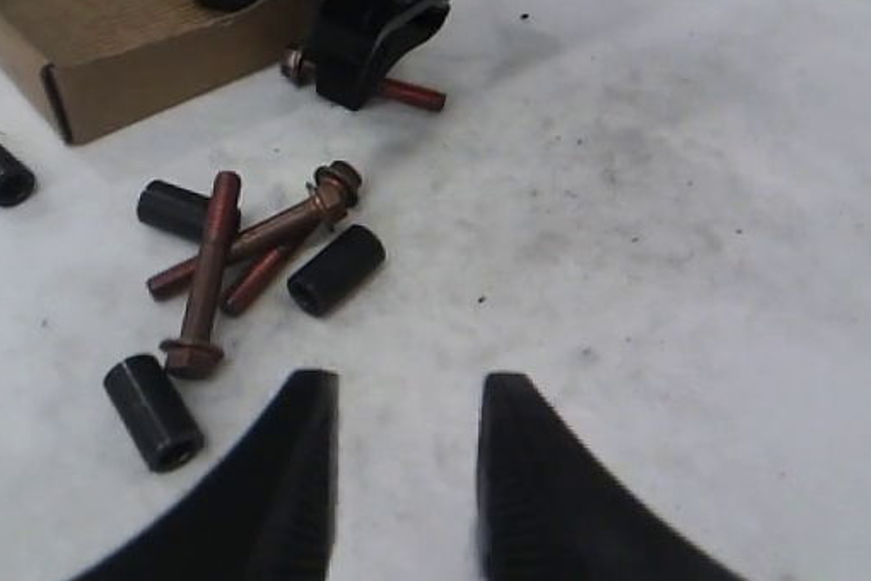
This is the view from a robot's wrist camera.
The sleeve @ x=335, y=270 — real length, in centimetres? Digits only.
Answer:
3.6
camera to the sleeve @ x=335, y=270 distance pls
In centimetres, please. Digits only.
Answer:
28.7
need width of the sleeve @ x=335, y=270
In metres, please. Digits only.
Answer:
0.018
